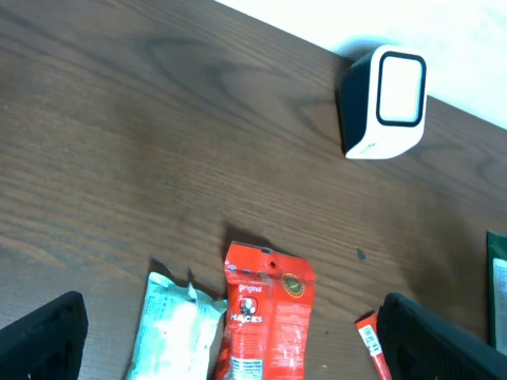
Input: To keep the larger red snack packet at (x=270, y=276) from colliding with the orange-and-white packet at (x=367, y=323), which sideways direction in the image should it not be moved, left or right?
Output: right
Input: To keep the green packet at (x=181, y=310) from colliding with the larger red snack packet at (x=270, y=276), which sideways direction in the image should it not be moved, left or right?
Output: right
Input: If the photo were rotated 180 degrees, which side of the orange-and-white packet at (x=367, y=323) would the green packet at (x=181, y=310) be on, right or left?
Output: right
